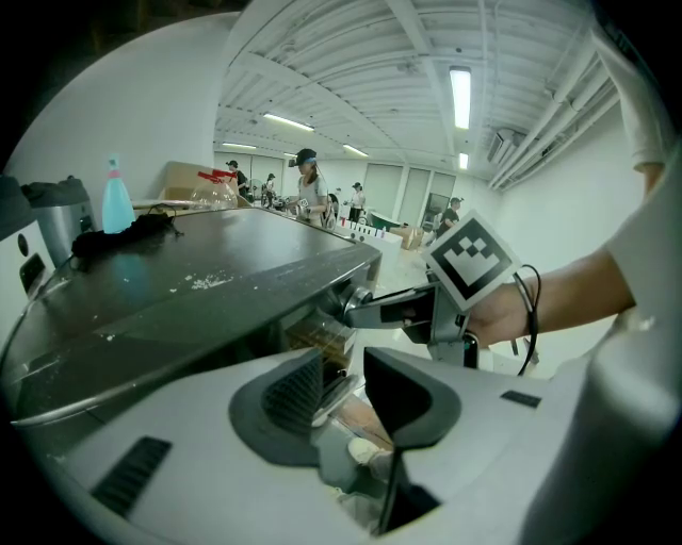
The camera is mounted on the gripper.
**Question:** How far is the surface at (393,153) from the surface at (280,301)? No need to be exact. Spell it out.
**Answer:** five hundred sixty-nine centimetres

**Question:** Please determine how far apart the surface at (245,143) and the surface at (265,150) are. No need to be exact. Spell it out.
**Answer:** eighty-three centimetres

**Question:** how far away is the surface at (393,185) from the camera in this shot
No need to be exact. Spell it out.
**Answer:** five hundred eight centimetres

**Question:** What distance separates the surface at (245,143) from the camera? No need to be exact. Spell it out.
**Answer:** four hundred twenty-five centimetres

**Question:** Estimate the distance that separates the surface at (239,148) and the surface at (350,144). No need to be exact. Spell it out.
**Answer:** four hundred centimetres

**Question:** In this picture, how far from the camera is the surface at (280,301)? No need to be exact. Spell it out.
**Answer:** thirteen centimetres

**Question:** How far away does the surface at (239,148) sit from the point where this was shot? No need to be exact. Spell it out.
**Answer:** four hundred thirty-nine centimetres

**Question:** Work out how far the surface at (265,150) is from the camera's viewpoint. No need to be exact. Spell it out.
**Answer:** four hundred ninety centimetres

